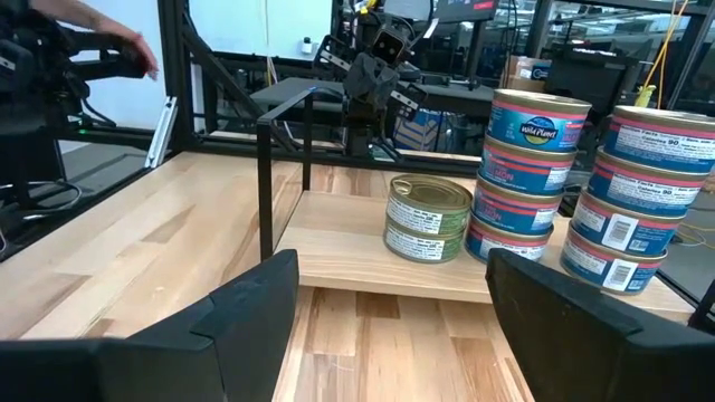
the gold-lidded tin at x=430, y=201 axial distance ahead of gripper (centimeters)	23
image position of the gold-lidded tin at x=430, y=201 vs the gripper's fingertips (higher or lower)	higher
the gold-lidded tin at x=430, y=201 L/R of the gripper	right
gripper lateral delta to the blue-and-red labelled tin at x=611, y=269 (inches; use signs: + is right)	9
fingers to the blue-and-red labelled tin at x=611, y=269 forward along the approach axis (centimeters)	20
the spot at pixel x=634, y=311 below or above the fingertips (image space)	below
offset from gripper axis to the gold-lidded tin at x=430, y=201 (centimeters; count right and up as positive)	[5, -7]
